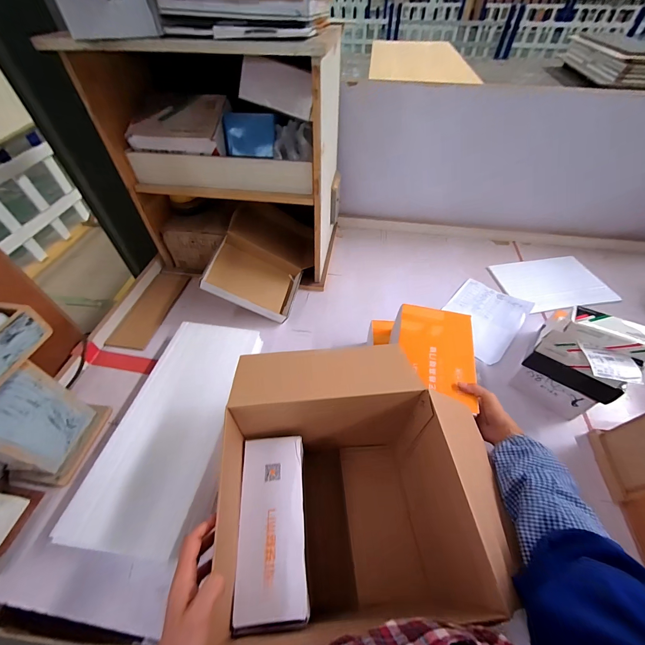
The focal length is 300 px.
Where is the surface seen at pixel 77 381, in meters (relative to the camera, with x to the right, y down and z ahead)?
(-0.621, 0.151, 0.755)

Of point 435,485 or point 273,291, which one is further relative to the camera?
point 273,291

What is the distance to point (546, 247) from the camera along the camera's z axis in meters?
1.147

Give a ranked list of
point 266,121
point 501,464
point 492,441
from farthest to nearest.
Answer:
1. point 266,121
2. point 492,441
3. point 501,464

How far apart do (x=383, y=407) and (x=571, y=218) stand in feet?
5.657

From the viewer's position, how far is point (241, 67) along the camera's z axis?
65.5 cm

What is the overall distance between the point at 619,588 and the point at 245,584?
40.4 centimetres

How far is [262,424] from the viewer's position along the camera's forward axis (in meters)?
0.529

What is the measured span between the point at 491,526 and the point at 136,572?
0.576m

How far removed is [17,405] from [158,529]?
32.9 centimetres

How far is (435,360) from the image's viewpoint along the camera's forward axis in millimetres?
596

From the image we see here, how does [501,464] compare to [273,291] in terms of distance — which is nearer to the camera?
[501,464]

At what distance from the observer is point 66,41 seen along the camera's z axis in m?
0.570

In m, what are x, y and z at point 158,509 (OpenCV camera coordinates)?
(-0.306, 0.348, 0.554)

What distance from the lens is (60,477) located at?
61.5cm

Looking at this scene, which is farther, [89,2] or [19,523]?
[19,523]

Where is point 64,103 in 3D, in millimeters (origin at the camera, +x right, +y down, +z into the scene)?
(-631, -536, 729)

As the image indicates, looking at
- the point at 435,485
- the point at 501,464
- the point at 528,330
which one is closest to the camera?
the point at 501,464

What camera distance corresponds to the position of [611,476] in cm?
61.5

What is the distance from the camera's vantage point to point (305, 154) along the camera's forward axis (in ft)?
2.374

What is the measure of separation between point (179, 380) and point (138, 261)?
579mm

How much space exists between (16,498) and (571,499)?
0.926 metres

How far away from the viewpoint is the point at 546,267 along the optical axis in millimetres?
1025
